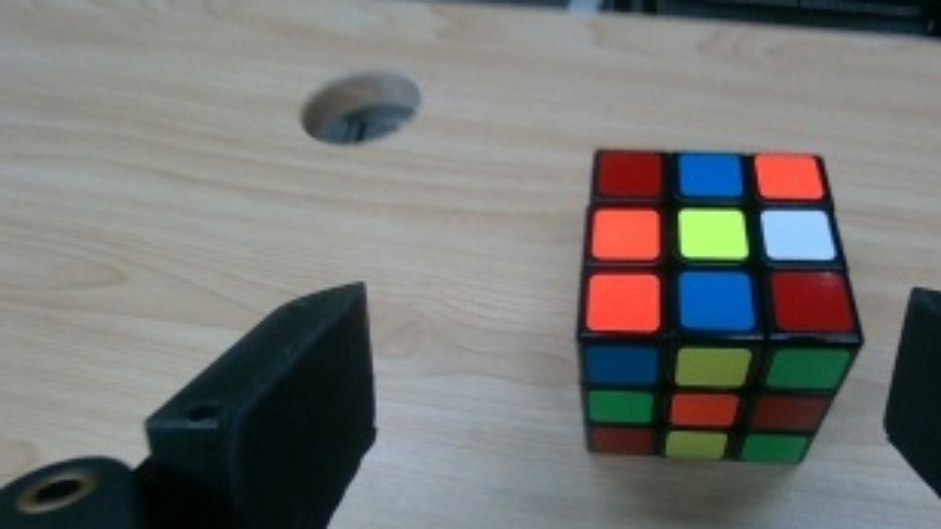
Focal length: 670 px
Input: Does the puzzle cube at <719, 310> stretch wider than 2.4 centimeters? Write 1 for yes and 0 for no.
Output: 1
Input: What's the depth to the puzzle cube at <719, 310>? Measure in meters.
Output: 0.13 meters
